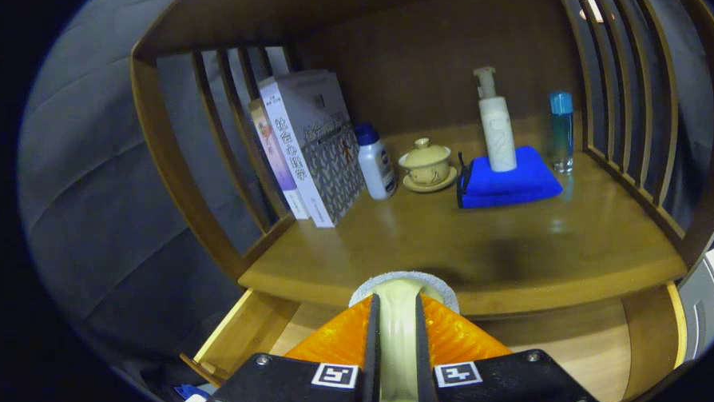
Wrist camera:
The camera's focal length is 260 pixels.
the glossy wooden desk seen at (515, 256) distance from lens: 21.7 centimeters
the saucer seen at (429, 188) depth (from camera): 37.8 centimeters
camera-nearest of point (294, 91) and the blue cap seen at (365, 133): point (294, 91)
